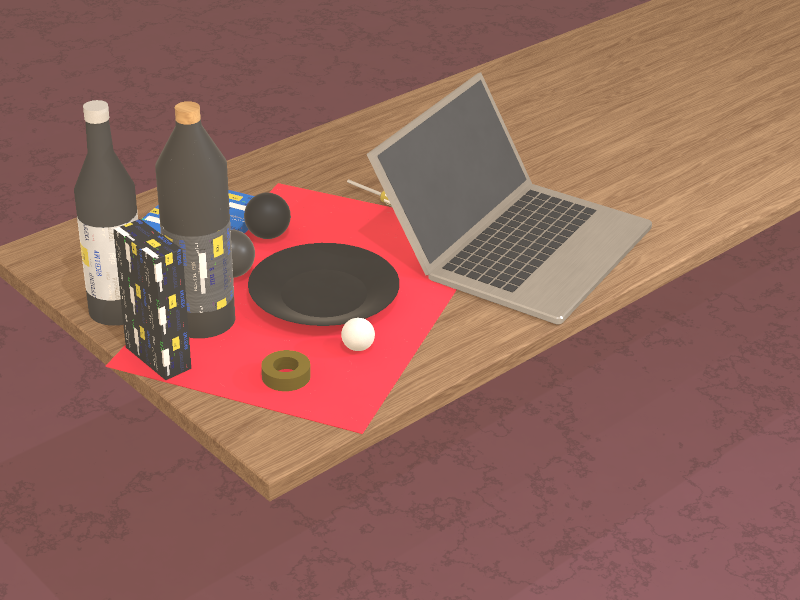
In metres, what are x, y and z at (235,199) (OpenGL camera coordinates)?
(-0.243, 0.149, -2.168)

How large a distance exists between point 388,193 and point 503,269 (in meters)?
0.193

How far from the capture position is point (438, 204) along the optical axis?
206.0cm

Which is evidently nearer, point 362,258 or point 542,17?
point 362,258

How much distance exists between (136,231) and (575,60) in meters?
1.127

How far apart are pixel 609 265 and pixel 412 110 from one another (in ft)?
1.859

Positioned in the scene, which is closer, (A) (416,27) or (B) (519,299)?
(B) (519,299)

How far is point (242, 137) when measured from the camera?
151.86 inches

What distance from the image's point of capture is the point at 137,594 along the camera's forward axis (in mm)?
2478

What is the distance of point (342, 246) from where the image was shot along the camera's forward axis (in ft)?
6.757

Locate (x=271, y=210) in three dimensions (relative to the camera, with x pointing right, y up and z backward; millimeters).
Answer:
(-181, 126, -2068)

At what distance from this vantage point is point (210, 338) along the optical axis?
1.904 m

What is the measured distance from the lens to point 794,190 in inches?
88.95

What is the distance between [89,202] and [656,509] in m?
1.310

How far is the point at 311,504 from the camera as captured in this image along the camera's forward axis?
2674 mm

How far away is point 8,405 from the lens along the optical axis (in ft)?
9.509

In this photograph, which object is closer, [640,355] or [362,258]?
[362,258]
